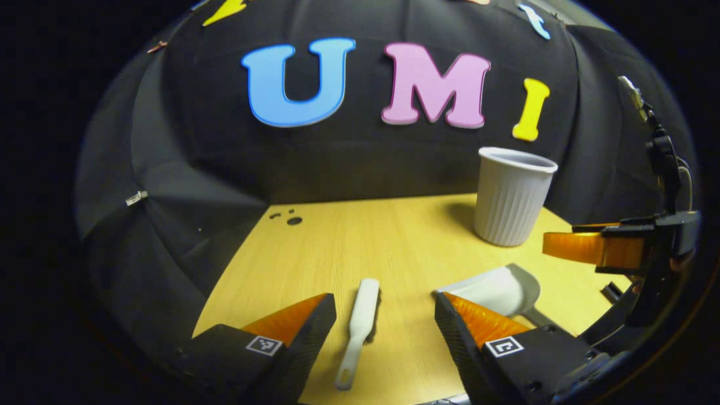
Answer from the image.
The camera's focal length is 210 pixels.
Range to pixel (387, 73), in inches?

18.1 in

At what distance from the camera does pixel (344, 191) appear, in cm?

70.1 cm

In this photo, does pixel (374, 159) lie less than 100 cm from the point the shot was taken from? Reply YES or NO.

YES

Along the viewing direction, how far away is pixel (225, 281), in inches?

16.4 in

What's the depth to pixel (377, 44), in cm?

40.3 cm

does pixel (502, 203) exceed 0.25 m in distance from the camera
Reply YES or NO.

YES

